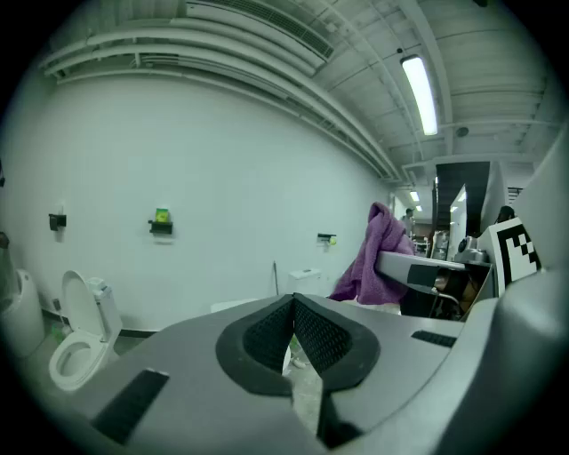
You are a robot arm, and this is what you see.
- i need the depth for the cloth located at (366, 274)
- Seen from the camera, the cloth located at (366, 274) lies at a depth of 14.7 cm.
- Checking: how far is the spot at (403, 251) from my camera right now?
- From the lens, the spot at (403, 251) is about 13.7 cm away.
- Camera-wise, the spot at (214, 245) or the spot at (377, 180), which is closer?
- Of the spot at (214, 245) and the spot at (377, 180), the lower depth value goes to the spot at (214, 245).
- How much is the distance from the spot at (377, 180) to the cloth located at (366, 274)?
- Going straight from the spot at (377, 180) to the cloth located at (366, 274) covers 350.8 cm.
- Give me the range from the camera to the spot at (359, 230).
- Relative to the camera, the spot at (359, 230) sits at a depth of 237.8 cm.
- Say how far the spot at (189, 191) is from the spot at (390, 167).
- The spot at (189, 191) and the spot at (390, 167) sit about 345.3 cm from each other.
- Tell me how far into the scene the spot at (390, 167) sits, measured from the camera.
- The spot at (390, 167) sits 233.8 cm from the camera.
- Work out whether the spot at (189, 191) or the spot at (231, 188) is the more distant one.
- When the spot at (189, 191) and the spot at (231, 188) are compared by camera distance, the farther is the spot at (231, 188).
